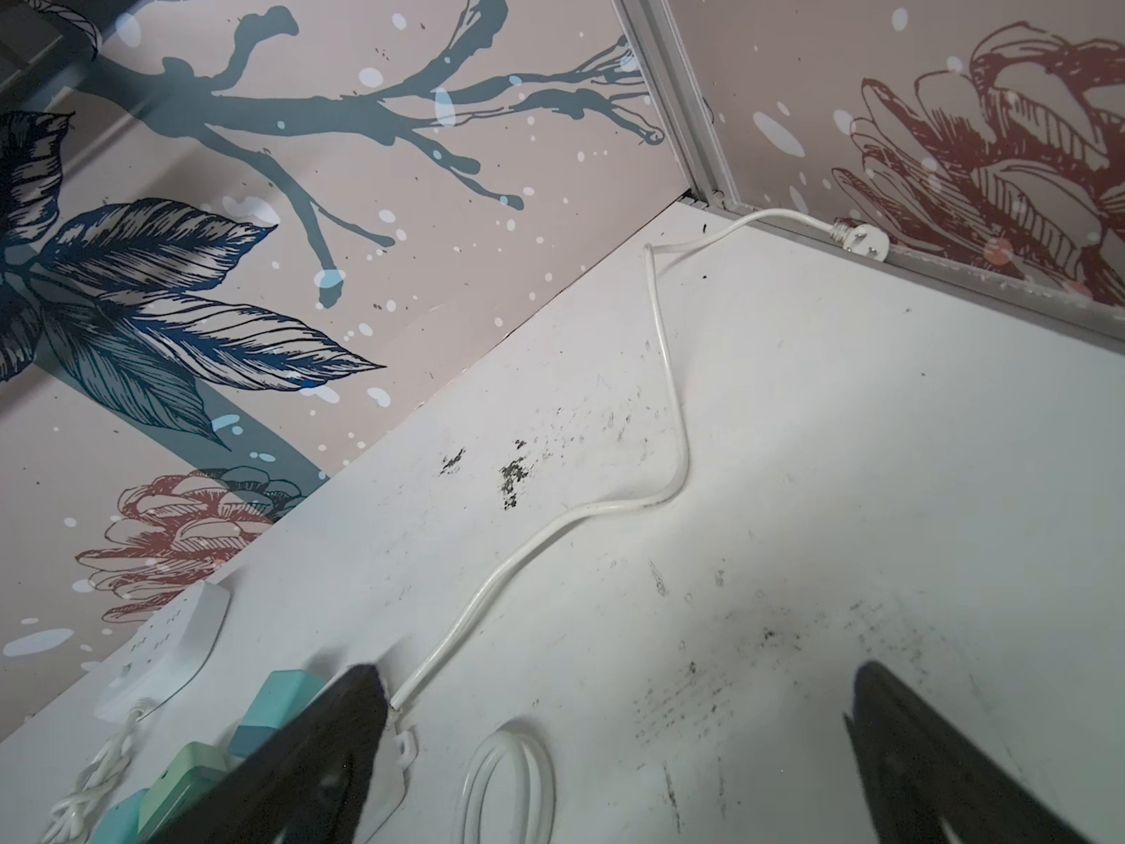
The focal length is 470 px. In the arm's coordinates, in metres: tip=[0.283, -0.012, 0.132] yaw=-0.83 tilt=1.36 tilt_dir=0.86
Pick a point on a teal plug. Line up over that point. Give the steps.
Teal plug: pixel (288, 690)
Spot straight below the gripper: (791, 816)
Offset right in the image ~ -0.291 m
Offset up in the image ~ 0.086 m
Image right, in the arm's axes = (cos(yaw), sin(yaw)) = (cos(-0.83), sin(-0.83)) = (0.675, -0.738)
Image up, in the arm's axes = (-sin(yaw), cos(yaw)) = (0.738, 0.675)
Move = offset right * image right + offset up * image up = -0.291 * (0.675, -0.738) + 0.086 * (0.738, 0.675) = (-0.133, 0.273) m
New position = tip + move = (0.283, -0.012) + (-0.133, 0.273) = (0.150, 0.261) m
Length of the move = sqrt((-0.133)**2 + 0.273**2) = 0.304 m
Lined up before moving (within 0.02 m)? 0.304 >= 0.02, so no
